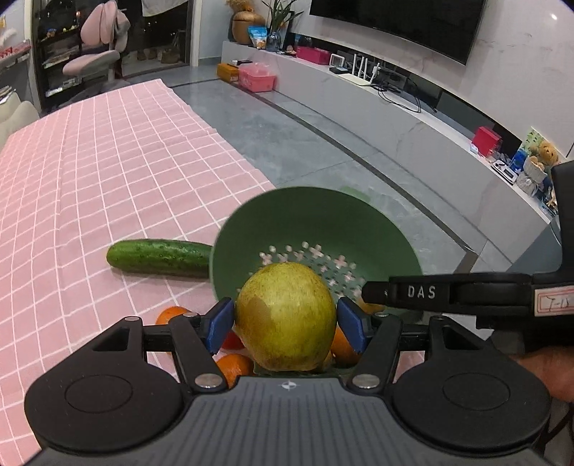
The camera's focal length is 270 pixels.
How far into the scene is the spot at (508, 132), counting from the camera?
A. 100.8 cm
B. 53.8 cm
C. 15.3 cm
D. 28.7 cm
A.
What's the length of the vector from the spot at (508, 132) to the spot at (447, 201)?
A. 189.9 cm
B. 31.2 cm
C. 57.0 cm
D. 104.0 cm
C.
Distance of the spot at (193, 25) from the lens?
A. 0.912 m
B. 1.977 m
B.
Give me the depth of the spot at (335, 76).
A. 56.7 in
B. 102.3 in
A.
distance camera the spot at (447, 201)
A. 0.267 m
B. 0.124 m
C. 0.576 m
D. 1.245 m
D.
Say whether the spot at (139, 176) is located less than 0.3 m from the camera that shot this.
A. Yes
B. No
B.
